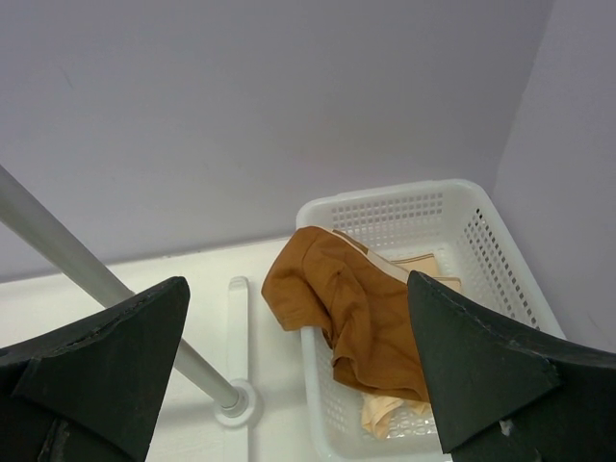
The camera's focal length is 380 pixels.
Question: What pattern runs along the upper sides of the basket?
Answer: The sides have rows of small slots or holes.

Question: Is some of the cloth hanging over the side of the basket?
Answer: Yes, part of the cloth hangs over the side of the basket.

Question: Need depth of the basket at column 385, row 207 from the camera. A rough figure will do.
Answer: 557 millimetres

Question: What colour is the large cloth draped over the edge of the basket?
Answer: Brown

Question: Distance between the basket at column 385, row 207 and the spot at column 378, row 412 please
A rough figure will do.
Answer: 277 millimetres

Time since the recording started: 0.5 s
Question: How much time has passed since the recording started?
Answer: 0.5 s

